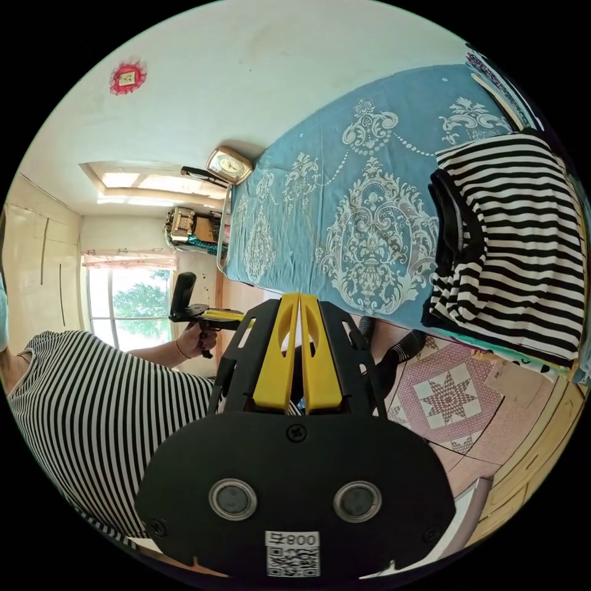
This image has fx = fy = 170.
<question>What's the depth to the spot at pixel (173, 214)? Round it. Write numbers in words.</question>
<answer>Two hundred thirty-seven centimetres.</answer>
<question>Figure out whether the spot at pixel (159, 281) or the spot at pixel (330, 175) is nearer the camera.</question>
<answer>The spot at pixel (330, 175).</answer>
<question>Which object has the greater depth, the spot at pixel (186, 204) or the spot at pixel (313, 252)?</question>
<answer>The spot at pixel (186, 204).</answer>
